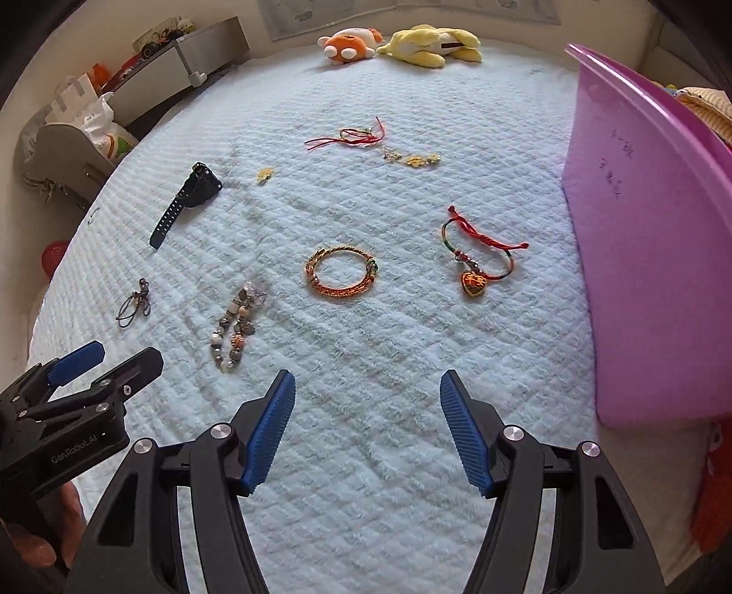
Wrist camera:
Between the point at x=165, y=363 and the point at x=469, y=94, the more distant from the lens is the point at x=469, y=94.
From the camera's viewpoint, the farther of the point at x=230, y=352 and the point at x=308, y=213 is the point at x=308, y=213.
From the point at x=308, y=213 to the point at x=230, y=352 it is 15.9 cm.
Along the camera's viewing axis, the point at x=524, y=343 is 19.3 cm out.
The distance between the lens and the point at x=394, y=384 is 19.3 cm.
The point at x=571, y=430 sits 15.8 cm from the camera.
